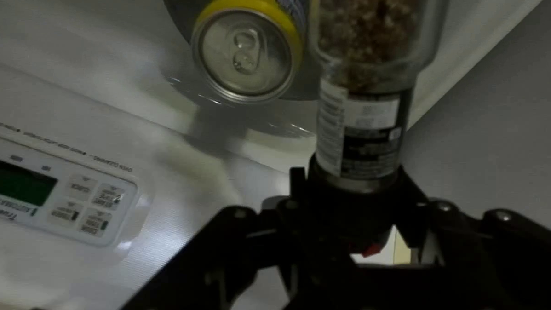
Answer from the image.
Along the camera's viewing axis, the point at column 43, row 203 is 24.8 cm out.
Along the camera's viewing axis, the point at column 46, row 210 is 24.7 cm out.
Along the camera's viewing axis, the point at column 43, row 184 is 25.3 cm out.
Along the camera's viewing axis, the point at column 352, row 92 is 11.6 cm out.
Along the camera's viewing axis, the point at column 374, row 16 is 10.0 cm out.
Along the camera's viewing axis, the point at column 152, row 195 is 27.9 cm out.
